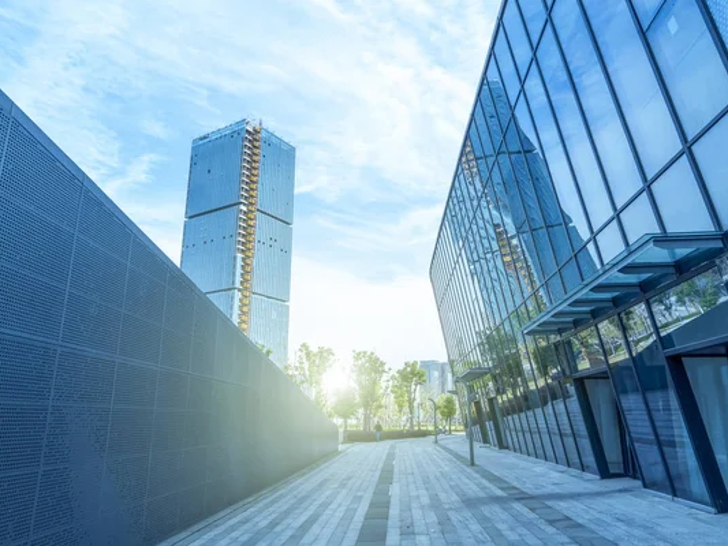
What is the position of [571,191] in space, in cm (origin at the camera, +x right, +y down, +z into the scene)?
(615, -240, 1257)

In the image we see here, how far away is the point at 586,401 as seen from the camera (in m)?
15.0

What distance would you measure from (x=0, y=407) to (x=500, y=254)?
1814cm

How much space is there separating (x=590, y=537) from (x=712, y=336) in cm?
449

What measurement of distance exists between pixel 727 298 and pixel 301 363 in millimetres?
61102

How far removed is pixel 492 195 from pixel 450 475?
1199 centimetres

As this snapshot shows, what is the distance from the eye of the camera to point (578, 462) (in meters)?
15.8

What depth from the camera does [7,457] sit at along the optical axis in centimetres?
540

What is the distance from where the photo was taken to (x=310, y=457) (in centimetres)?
2662

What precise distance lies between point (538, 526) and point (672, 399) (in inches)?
173

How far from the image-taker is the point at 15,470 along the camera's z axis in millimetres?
5473

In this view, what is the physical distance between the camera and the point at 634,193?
9695 millimetres

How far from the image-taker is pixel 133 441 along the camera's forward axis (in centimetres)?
781

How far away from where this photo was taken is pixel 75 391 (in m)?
6.51

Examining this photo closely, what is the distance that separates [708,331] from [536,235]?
7.63 meters

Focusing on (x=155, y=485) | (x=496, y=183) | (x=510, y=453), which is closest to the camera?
(x=155, y=485)

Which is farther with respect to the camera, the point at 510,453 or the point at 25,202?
the point at 510,453

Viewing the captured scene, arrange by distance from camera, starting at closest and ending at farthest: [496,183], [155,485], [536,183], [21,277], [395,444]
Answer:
[21,277] < [155,485] < [536,183] < [496,183] < [395,444]

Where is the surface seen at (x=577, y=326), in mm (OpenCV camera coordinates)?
(7150, 1805, 14232)

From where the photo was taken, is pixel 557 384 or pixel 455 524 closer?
pixel 455 524

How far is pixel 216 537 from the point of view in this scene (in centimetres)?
877

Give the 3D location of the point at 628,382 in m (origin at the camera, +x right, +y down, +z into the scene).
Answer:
(7.39, 3.06, 11.79)

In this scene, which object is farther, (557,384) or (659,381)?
(557,384)
